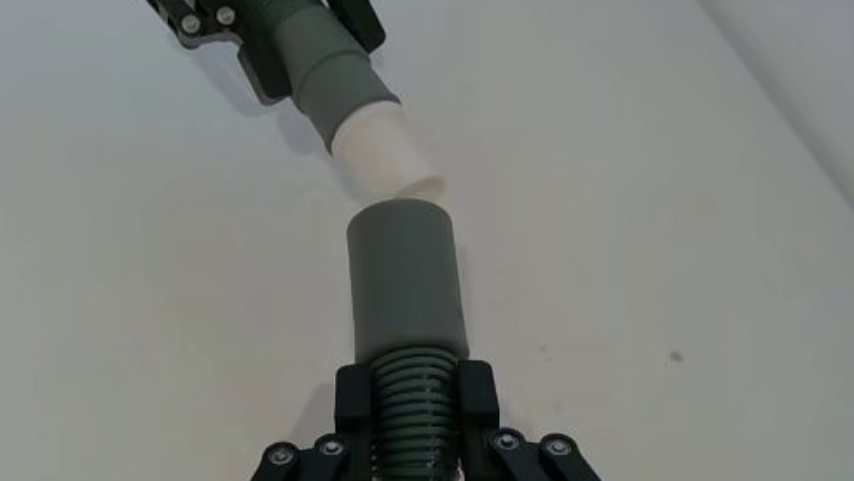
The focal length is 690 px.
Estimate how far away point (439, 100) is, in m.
0.301
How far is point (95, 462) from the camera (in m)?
0.218
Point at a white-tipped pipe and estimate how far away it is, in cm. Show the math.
Pixel: (378, 153)
Edges: (357, 112), (404, 196)
Size in pixels = sqrt((404 - 357)**2 + (196 - 112)**2) = 96 px
Physical size ~ 2.4 cm
Depth = focal length * physical size / size in pixels = 690 * 2.4 / 96 = 17.2 cm
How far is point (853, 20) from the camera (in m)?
0.357
